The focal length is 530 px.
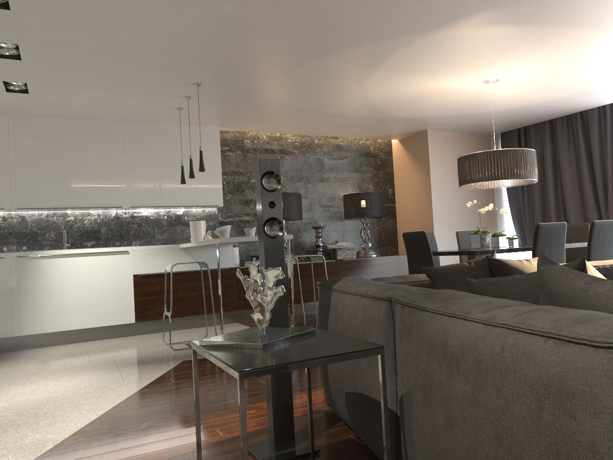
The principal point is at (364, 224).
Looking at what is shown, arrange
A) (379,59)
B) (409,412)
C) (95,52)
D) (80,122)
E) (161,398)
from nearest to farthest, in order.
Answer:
(409,412) → (161,398) → (95,52) → (379,59) → (80,122)

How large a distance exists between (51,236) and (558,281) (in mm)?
6231

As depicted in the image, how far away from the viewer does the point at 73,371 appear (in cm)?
420

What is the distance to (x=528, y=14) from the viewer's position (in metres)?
3.89

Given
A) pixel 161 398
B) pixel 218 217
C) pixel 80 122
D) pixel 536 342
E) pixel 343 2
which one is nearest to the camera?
pixel 536 342

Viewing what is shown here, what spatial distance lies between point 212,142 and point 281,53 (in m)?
2.72

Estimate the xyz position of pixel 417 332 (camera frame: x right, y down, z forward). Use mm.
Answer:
(168, 341, 1664)

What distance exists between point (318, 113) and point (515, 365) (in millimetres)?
5588

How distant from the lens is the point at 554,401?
105 centimetres

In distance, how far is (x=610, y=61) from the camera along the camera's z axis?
5.12 m

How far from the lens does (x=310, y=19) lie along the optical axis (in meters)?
3.77

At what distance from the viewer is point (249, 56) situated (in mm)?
4405

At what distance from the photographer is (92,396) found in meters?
3.37

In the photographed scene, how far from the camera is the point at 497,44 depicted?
447 cm

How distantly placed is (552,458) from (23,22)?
4.09m

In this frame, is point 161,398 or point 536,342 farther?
point 161,398

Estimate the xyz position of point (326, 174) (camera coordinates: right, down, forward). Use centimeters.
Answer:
(-57, -76, 794)

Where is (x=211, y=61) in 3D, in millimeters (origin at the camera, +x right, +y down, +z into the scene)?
(-1302, -1388, 4475)

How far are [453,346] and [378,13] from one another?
293 cm

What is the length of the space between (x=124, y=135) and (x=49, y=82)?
5.00ft

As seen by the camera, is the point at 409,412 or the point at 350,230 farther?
the point at 350,230

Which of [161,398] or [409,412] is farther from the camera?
[161,398]

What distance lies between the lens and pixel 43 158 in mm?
5843
